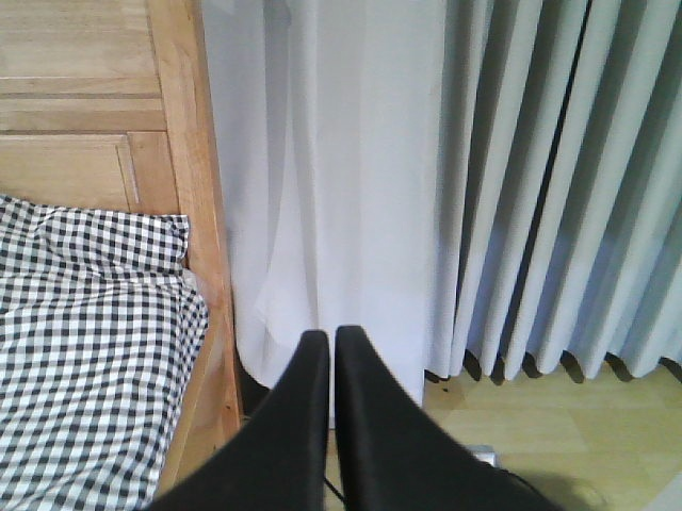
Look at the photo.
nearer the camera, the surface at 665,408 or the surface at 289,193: surface at 289,193
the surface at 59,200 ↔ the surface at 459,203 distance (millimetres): 761
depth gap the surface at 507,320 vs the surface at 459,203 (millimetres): 192
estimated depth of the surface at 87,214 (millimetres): 888
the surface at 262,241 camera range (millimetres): 1044
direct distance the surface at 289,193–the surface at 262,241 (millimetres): 114
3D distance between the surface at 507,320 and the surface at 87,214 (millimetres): 970
